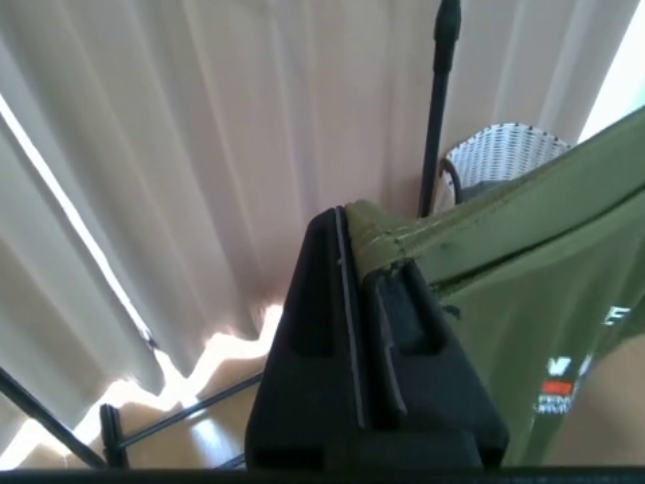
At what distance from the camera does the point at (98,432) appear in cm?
The point at (98,432) sits about 102.1 cm away.

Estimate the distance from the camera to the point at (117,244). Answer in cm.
Close to 78.0 cm.

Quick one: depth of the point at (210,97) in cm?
Approximately 72.6 cm.

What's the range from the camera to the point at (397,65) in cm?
Its depth is about 85.4 cm.

